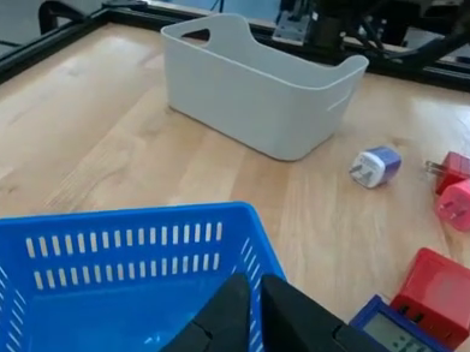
Estimate the distance between the fingertips and the blue tray at (118, 281). (in metres)
Answer: 0.165 meters.
